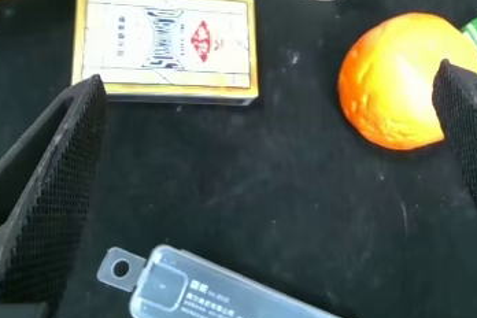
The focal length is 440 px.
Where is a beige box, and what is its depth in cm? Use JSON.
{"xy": [166, 41], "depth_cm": 23.5}
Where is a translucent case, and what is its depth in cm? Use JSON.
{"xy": [230, 299], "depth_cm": 21.3}
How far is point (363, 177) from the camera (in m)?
0.259
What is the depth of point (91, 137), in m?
0.103
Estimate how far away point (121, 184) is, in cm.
22.8
